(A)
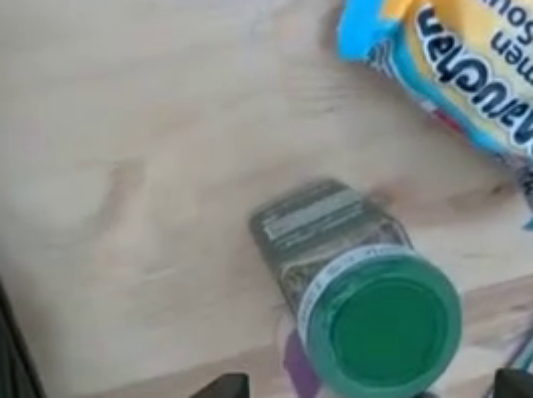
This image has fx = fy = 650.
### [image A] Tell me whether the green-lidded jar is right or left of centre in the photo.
right

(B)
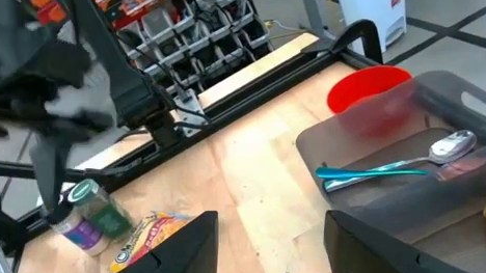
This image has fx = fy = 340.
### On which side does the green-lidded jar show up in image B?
left

